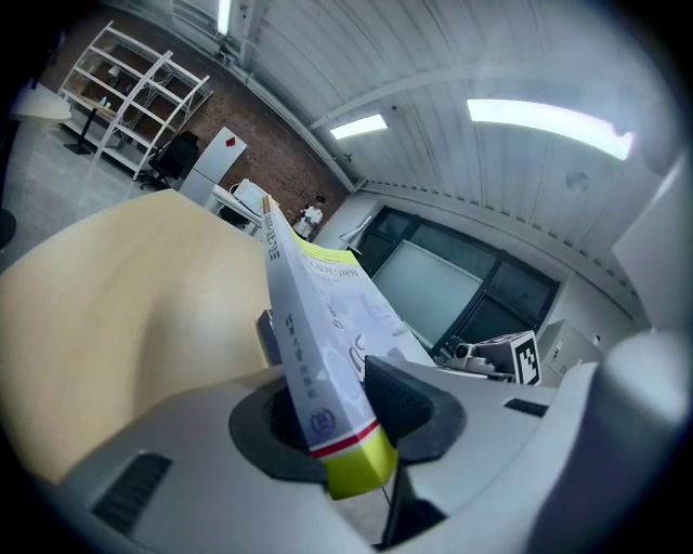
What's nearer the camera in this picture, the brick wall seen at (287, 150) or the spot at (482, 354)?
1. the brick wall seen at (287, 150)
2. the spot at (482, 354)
2. the spot at (482, 354)

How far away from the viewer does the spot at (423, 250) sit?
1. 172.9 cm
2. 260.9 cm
2. 260.9 cm

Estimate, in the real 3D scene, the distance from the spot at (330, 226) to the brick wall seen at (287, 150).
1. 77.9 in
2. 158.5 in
1. 77.9 in

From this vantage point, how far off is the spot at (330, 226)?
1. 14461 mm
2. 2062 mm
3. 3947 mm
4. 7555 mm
3. 3947 mm

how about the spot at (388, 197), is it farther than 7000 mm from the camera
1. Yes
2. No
2. No

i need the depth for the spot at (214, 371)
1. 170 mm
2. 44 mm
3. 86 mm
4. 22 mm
1. 170 mm

